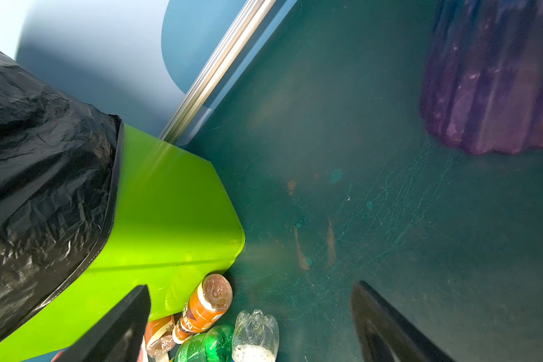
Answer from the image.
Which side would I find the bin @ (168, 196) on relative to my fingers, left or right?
left
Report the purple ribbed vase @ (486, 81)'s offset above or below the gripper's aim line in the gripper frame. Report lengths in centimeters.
up by 7.6 cm
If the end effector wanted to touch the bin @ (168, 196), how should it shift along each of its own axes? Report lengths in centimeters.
left by 10.3 cm / down by 7.7 cm / forward by 19.7 cm
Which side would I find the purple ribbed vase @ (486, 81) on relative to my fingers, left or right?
right
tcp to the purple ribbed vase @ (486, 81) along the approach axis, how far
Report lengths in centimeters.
7.5 cm
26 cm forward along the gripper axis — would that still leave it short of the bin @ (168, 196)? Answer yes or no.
no
